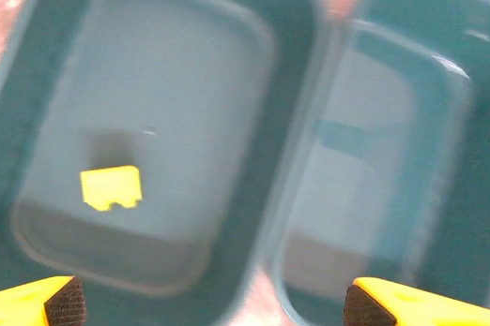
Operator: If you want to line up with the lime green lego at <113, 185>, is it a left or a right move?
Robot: Left, no doubt.
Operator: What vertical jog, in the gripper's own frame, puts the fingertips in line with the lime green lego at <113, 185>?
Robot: Move the gripper 39 millimeters down.
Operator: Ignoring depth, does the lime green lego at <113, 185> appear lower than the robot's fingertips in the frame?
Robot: No.
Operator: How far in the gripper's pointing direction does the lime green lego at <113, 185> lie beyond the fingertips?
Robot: The lime green lego at <113, 185>: 122 millimeters.
